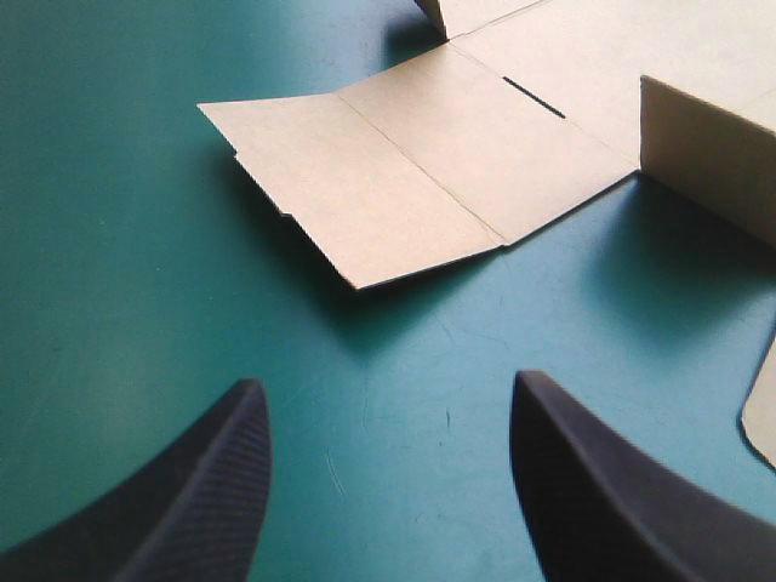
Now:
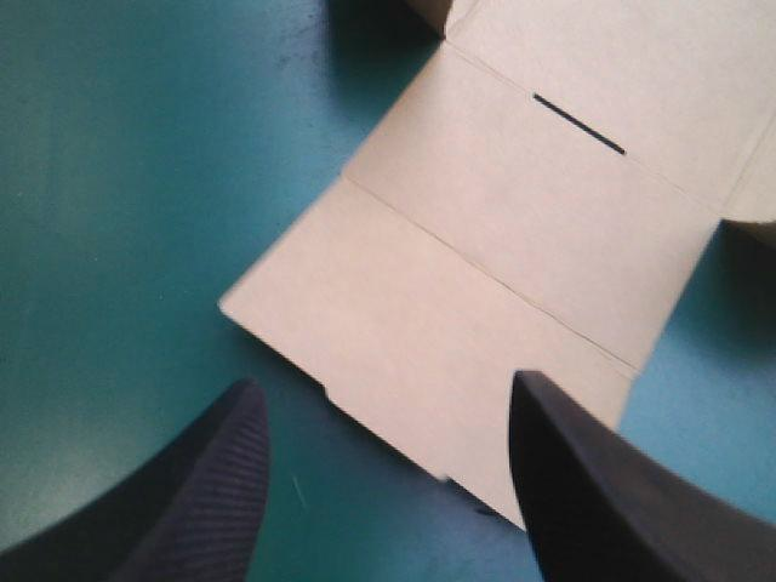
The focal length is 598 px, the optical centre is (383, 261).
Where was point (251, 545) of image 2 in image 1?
on the gripper
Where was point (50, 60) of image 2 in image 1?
[142, 134]
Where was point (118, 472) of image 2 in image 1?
[144, 450]
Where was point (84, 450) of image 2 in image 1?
[113, 429]
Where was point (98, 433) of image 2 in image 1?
[131, 414]
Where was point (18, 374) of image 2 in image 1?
[65, 361]
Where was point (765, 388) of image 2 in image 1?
out of view
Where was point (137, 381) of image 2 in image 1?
[176, 367]
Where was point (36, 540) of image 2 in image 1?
on the gripper
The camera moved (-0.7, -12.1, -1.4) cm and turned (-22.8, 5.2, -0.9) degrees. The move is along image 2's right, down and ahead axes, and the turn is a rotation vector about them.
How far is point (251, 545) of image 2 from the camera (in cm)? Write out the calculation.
In image 1: it moves with the camera, so can't triangulate
Depth ≈ 10.6 cm
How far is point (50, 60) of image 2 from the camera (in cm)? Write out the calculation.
In image 1: (142, 134)
Lens distortion: small
Corrected for the turn = (142, 134) rotated by (22.8, -5.2, 0.9) degrees = (24, -175)
Disparity in y = -175 - 60 = -235 px
Pixels from centre = -175 - 261 = -436 px
Depth = (focal length * move down - pixels from centre * move ahead) / disparity = (598 * (-12.1) - (-436) * (-1.4)) / (-235) = (-7235.8 - 610.4) / (-235) = -7846.2 / (-235) = 33.4 cm
